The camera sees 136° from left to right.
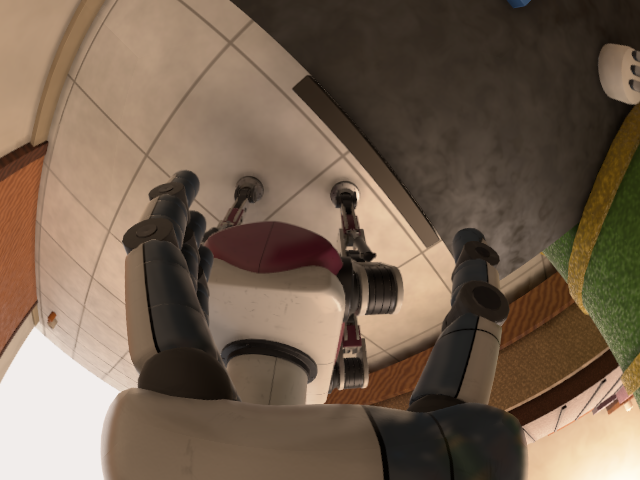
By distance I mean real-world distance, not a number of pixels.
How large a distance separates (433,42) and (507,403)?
1.282 m

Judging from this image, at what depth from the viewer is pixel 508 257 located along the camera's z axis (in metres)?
0.437

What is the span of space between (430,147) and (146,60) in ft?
2.950

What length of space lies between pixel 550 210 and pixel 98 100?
1379 mm

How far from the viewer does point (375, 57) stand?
0.892 feet

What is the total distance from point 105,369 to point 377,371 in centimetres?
293.5

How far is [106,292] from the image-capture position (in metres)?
1.274

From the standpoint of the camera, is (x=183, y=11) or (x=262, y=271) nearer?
(x=262, y=271)

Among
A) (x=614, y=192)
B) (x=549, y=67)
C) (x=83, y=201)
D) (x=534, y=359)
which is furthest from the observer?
(x=83, y=201)

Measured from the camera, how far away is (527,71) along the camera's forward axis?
0.818 ft

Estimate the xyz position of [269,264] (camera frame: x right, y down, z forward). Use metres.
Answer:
(-0.074, 0.036, 0.390)

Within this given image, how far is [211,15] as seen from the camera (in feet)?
1.808

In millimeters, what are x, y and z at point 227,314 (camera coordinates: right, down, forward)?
(-149, 120, 405)

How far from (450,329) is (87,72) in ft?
4.077

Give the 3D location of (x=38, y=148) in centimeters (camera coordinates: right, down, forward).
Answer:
(-126.9, -41.2, 67.8)

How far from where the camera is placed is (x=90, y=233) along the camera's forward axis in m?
1.021

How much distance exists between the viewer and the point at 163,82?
0.664 metres

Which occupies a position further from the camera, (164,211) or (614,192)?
(614,192)

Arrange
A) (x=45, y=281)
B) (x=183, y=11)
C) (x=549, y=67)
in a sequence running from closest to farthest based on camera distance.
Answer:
(x=549, y=67), (x=183, y=11), (x=45, y=281)

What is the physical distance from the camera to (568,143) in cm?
29.7

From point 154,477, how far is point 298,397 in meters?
0.452

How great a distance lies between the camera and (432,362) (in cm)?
7.0

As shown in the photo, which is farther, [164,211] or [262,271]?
[262,271]
